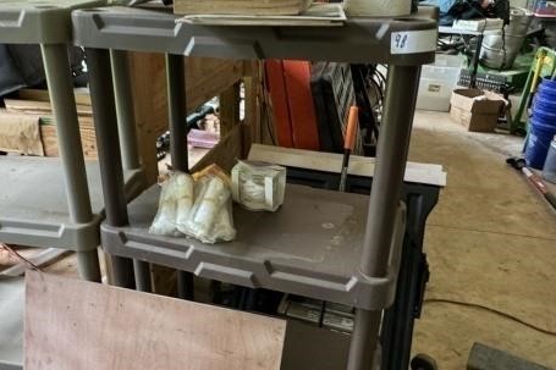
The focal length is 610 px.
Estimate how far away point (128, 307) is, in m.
1.009
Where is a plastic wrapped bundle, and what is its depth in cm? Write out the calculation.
Pixel: (210, 208)
Opposite edges: (205, 242), (215, 165)
Size in pixels = √((215 - 205)² + (242 - 165)²) = 78 px
Actual size ≈ 11.9 cm
Distance from the camera = focal length × actual size / size in pixels = 610 × 11.9 / 78 = 93.1 cm
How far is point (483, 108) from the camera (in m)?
3.005
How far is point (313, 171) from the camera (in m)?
1.284
